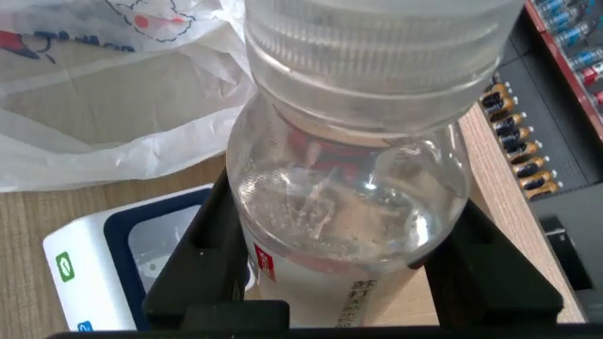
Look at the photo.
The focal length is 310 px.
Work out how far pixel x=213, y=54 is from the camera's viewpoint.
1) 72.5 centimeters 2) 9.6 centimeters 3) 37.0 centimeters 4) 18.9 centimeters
3) 37.0 centimeters
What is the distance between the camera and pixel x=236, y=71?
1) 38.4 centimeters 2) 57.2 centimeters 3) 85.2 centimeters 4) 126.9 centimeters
1) 38.4 centimeters
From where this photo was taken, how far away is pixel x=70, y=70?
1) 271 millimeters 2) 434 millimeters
1) 271 millimeters
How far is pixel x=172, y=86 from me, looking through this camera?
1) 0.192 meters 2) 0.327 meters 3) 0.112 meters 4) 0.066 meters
2) 0.327 meters
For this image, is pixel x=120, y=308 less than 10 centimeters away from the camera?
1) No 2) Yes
1) No
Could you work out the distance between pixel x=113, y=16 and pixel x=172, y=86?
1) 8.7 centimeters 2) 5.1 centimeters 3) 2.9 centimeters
1) 8.7 centimeters
